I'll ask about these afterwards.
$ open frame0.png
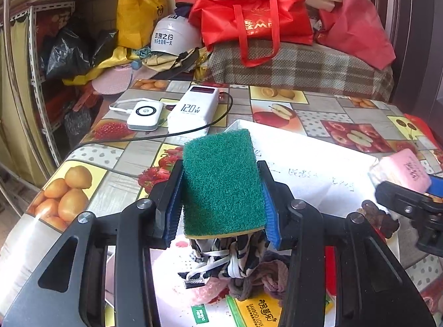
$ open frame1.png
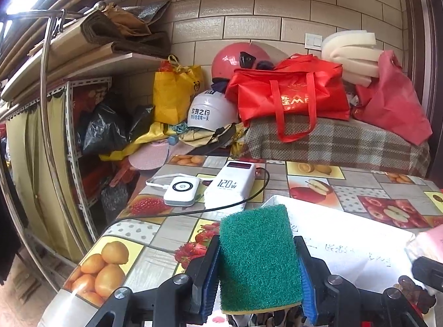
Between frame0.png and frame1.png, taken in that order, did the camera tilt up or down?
up

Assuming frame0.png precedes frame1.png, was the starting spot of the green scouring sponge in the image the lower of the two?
no

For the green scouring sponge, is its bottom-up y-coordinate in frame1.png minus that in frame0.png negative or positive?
negative

